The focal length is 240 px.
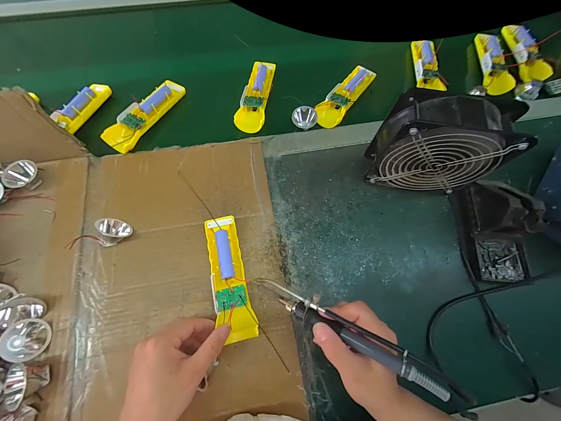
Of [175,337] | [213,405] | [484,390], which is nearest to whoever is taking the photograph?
[175,337]

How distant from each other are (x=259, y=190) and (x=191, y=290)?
0.563ft

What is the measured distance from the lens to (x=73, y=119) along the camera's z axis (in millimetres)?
392

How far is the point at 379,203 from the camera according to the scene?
379mm

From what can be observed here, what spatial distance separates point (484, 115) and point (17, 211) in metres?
0.596

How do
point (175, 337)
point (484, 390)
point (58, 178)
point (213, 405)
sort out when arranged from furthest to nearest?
1. point (58, 178)
2. point (484, 390)
3. point (213, 405)
4. point (175, 337)

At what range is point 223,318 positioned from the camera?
29.5 centimetres

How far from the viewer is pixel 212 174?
0.383 m

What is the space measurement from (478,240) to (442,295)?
91mm

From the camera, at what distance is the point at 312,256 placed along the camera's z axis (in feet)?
1.173

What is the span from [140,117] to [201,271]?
270 mm

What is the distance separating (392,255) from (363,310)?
14.2 centimetres

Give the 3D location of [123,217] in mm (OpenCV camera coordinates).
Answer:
(-229, 10, 357)

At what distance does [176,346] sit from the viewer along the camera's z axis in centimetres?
24.6

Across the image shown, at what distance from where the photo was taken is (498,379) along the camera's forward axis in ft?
1.027

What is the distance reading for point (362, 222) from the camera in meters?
0.373

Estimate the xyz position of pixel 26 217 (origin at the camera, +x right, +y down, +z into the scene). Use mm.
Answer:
(-358, 10, 344)

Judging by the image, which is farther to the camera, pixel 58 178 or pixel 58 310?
pixel 58 178

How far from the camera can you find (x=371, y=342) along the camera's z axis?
233 millimetres

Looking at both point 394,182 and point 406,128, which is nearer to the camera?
point 406,128

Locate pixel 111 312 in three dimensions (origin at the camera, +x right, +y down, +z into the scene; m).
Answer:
(-0.218, 0.131, 0.314)

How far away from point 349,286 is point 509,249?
21.9 centimetres
